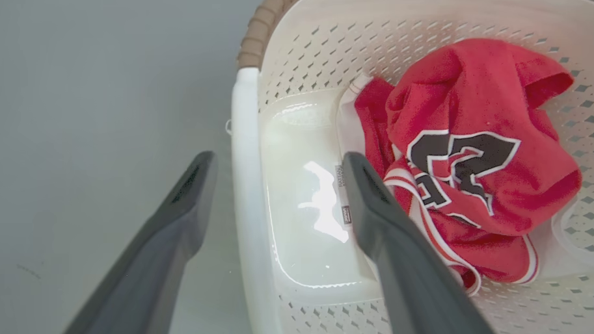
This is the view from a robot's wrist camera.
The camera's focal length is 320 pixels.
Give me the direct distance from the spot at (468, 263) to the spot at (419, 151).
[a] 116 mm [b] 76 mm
b
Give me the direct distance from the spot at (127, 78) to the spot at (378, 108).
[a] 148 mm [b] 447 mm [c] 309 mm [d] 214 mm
d
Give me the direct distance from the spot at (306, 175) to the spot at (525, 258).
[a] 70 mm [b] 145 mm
b
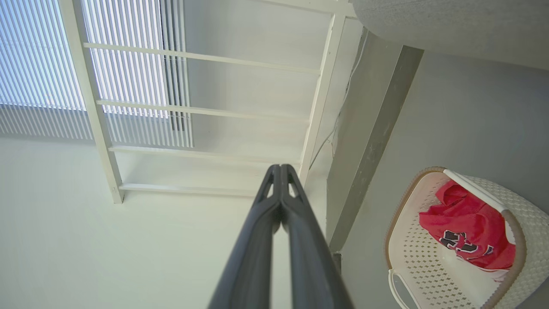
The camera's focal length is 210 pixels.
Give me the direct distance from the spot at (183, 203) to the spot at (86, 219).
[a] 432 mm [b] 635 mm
a
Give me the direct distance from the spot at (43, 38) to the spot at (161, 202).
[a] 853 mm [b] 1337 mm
a
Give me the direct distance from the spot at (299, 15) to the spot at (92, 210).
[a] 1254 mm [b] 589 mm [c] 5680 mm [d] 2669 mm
a
